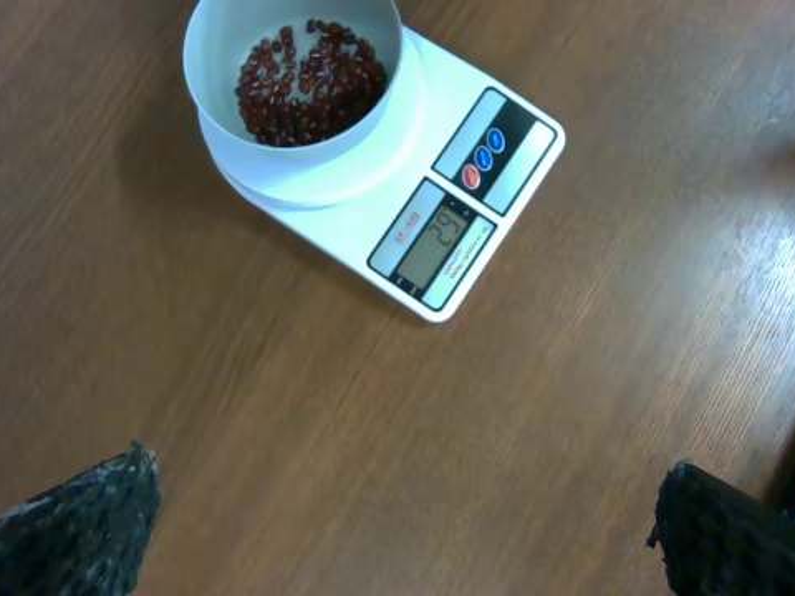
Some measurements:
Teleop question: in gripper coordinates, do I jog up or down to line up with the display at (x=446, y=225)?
To aim directly at the display at (x=446, y=225), the end effector must shift, in its own frame, down.

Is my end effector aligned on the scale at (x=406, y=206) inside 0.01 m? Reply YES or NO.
NO

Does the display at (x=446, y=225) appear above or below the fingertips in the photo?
The display at (x=446, y=225) appears above the fingertips in the photo.

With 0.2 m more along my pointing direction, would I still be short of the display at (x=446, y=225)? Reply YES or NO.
YES

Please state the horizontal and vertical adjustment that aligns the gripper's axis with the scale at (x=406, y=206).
Aligning the claw with the scale at (x=406, y=206) in the gripper's own frame takes 0.006 m left and 0.023 m down.

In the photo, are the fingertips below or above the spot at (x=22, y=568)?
In the photo, the fingertips are above the spot at (x=22, y=568).

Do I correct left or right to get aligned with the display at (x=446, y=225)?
Compared with the jaws, the display at (x=446, y=225) is off to the right.

